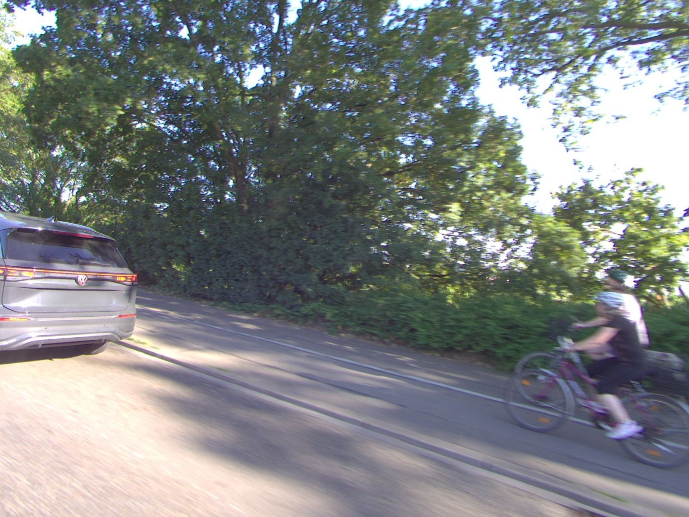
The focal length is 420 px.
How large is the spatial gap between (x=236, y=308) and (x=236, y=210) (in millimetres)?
2452

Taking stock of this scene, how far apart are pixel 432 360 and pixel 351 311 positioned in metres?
2.17

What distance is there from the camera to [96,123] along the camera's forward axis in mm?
8533

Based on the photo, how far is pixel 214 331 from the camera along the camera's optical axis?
799cm

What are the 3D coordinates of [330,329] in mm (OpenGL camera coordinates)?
(-306, -1487, -9202)

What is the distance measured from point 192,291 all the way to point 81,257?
21.5 feet

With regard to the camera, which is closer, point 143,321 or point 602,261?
point 143,321

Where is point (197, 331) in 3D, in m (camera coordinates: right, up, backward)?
(-2.67, -1.29, -7.60)

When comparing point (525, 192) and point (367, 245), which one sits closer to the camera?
point (367, 245)

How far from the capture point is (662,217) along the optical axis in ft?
39.3

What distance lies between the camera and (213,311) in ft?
33.6

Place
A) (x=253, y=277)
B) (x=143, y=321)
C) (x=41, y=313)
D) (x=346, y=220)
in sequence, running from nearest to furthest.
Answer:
1. (x=41, y=313)
2. (x=143, y=321)
3. (x=346, y=220)
4. (x=253, y=277)

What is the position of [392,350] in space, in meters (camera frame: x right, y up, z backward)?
(0.93, -1.71, -8.25)

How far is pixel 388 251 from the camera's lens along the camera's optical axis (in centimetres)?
913

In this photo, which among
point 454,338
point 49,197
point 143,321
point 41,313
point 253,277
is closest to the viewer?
point 41,313

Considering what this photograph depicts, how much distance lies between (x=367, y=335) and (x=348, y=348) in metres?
1.04

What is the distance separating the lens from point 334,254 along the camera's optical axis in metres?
9.48

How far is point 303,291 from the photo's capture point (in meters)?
9.45

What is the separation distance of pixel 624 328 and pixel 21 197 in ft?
80.5

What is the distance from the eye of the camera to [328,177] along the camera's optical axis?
9372 mm

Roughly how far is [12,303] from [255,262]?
7.19 metres

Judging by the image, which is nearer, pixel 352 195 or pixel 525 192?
pixel 352 195

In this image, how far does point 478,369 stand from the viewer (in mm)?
7384
